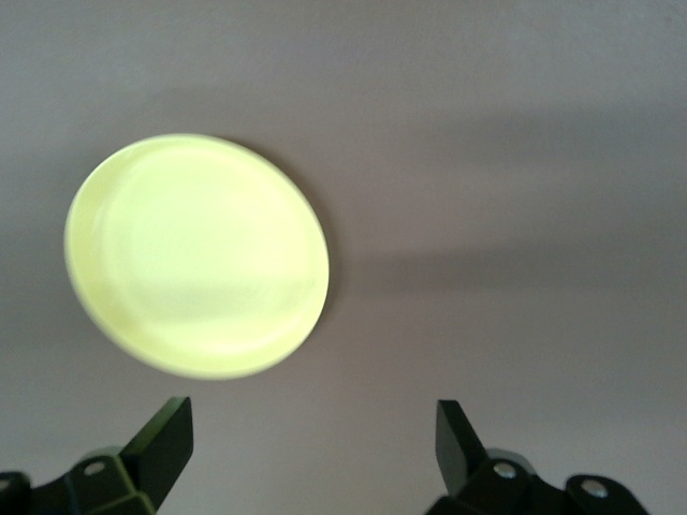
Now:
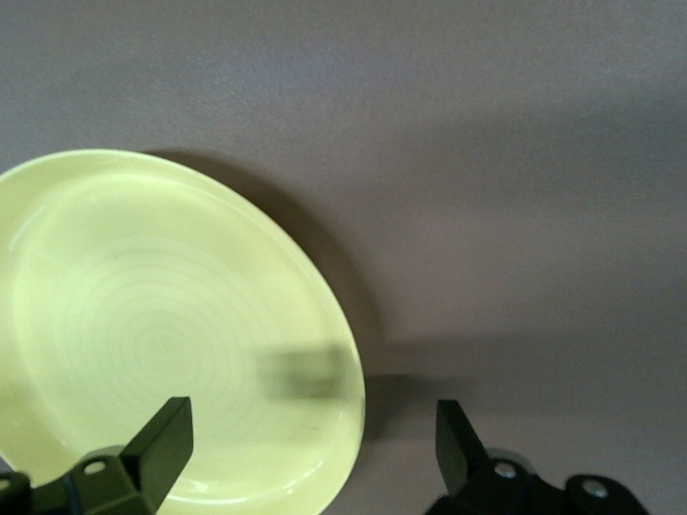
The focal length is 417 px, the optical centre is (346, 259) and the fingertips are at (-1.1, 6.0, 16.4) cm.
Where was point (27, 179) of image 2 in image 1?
[128, 153]
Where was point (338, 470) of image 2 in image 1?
[309, 321]
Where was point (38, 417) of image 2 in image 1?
[119, 301]
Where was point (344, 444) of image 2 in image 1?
[313, 307]
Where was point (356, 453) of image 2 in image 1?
[320, 311]
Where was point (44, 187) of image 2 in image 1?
[136, 157]
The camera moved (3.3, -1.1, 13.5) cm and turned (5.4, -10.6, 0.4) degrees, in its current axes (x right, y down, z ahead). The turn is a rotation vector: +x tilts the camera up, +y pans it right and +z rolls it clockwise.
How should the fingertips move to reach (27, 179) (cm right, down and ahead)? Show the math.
Same point in image 1: (128, 153)
Lens distortion: small
Corrected for the turn = (128, 153) rotated by (-5.4, 10.6, -0.4) degrees = (221, 201)
Shift in x = 221 - 27 = 194 px
Pixels from centre = 221 - 346 = -125 px
Depth = (focal length * move right - pixels from centre * move ahead) / shift = (417 * 3.3 - (-125) * 13.5) / 194 = (1376.1 - (-1687.5)) / 194 = 3063.6 / 194 = 15.8 cm
Right of the camera = (x - centre x) * depth / focal length = (27 - 346) * 15.8 / 417 = -12.1 cm
Down from the camera = (y - centre y) * depth / focal length = (179 - 259) * 15.8 / 417 = -3.0 cm
From the fingertips = (right, down, depth) - fingertips = (-12.1, -3.0, 15.8) - (-1.1, 6.0, 16.4) = (-11.0, -9.0, -0.6) cm
Between the fingers? no
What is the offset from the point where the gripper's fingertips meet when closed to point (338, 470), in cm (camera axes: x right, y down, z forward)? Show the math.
Same point in image 1: (309, 321)
Lens distortion: small
Corrected for the turn = (309, 321) rotated by (-5.4, 10.6, -0.4) degrees = (387, 362)
Shift in y = 362 - 470 = -108 px
Pixels from centre = 362 - 259 = 103 px
Depth = (focal length * move down - pixels from centre * move ahead) / shift = (417 * (-1.1) - 103 * 13.5) / (-108) = (-458.7 - 1390.5) / (-108) = -1849.2 / (-108) = 17.1 cm
Right of the camera: about -0.3 cm
Down from the camera: about 8.8 cm
From the fingertips = (right, down, depth) - fingertips = (-0.3, 8.8, 17.1) - (-1.1, 6.0, 16.4) = (0.8, 2.8, 0.7) cm
Between the fingers? no
